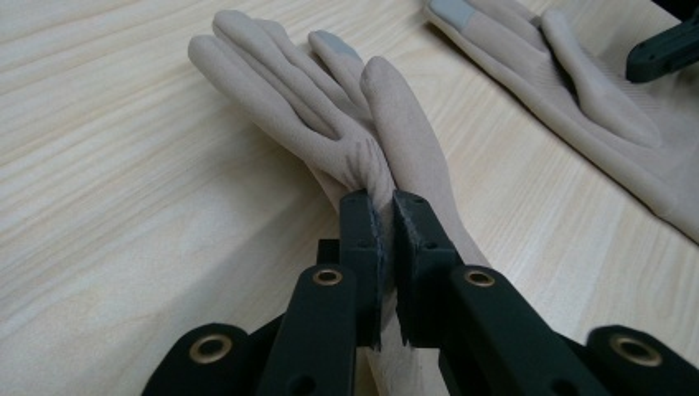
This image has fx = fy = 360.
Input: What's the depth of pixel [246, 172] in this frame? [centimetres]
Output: 15.4 centimetres
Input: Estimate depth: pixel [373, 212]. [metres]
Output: 0.103 metres
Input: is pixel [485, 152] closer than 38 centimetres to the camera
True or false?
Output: True
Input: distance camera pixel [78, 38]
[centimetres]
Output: 16.1 centimetres
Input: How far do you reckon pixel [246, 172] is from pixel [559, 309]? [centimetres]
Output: 15.4 centimetres
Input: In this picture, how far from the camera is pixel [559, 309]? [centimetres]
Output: 16.4 centimetres
